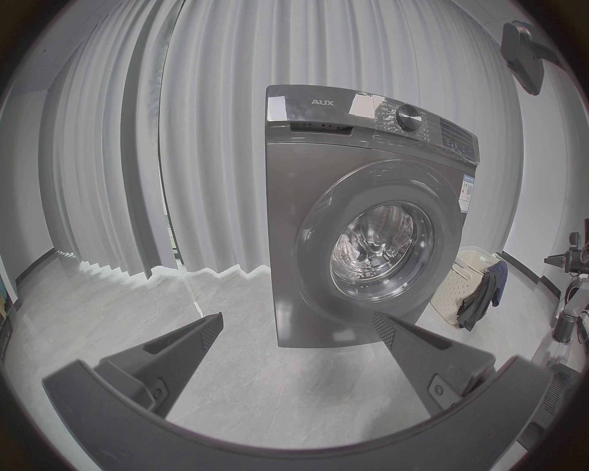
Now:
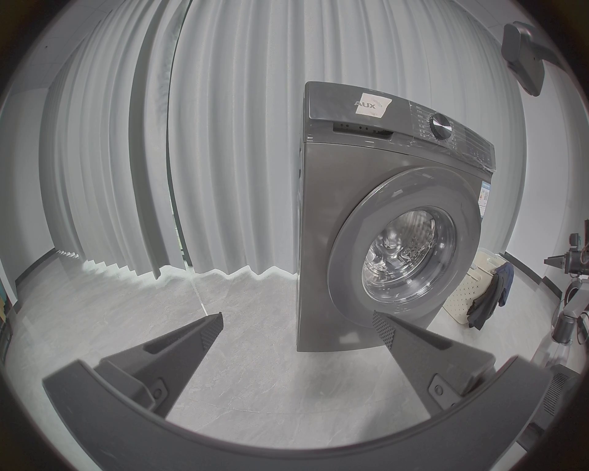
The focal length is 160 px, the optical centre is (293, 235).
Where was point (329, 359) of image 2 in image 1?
[310, 356]
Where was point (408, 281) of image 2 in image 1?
[384, 281]
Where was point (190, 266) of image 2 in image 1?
[182, 264]
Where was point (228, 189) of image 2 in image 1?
[216, 189]
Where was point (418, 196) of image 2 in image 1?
[383, 191]
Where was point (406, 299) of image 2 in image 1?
[379, 298]
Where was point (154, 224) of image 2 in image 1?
[147, 224]
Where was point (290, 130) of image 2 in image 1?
hidden
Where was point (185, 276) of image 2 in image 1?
[177, 275]
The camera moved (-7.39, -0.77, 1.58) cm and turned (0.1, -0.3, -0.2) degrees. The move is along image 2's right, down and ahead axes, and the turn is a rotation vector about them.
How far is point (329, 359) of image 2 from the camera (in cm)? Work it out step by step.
Match in image 1: (310, 356)
Lens distortion: too large to triangulate
Depth by eye ≈ 52.4 cm
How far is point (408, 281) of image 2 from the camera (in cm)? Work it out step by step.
Match in image 1: (384, 281)
Lens distortion: too large to triangulate
Depth by eye ≈ 44.0 cm
